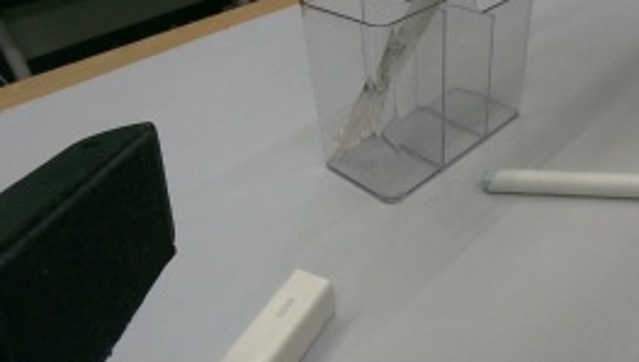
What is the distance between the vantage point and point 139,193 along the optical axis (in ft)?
0.271

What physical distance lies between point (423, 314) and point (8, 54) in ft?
5.249

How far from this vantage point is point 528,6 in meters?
0.285

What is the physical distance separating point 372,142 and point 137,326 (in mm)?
139

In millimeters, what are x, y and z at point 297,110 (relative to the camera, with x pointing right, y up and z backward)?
(-14, 51, -383)

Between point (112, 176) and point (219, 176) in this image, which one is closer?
point (112, 176)

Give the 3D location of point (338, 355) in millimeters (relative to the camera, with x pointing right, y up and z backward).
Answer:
(9, -71, -218)

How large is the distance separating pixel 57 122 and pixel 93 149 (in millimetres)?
365

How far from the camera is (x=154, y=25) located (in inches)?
70.76

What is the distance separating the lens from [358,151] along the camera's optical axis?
0.937ft

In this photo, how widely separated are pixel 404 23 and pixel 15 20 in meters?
1.614

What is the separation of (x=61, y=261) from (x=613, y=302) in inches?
8.70

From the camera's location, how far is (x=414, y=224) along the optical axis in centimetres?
27.3

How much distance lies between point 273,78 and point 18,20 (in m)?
1.412

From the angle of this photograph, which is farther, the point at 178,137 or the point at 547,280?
the point at 178,137

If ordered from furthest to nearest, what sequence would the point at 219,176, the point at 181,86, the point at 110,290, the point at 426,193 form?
the point at 181,86, the point at 219,176, the point at 426,193, the point at 110,290

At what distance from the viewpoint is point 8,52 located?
150.5cm

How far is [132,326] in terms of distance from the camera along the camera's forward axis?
24.7 cm

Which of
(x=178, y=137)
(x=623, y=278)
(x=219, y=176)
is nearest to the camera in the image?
(x=623, y=278)

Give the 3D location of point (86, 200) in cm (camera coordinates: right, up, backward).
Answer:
(-2.9, -0.2, -7.1)

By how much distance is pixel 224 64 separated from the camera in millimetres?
458

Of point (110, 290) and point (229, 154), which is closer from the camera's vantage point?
point (110, 290)

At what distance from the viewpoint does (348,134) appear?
11.27 inches
